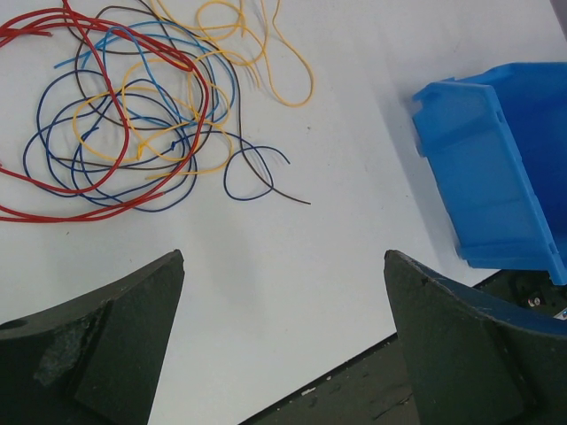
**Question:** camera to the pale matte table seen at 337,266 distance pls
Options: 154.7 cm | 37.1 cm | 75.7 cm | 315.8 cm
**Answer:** 37.1 cm

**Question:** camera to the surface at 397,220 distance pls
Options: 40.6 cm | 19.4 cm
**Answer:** 40.6 cm

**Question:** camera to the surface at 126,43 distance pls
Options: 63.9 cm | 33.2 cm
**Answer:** 33.2 cm

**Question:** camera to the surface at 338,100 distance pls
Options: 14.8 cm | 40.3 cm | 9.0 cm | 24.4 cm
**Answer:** 40.3 cm

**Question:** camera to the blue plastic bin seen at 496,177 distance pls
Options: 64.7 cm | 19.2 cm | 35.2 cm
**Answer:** 35.2 cm

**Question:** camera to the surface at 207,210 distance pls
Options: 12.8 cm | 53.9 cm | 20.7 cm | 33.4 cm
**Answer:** 33.4 cm

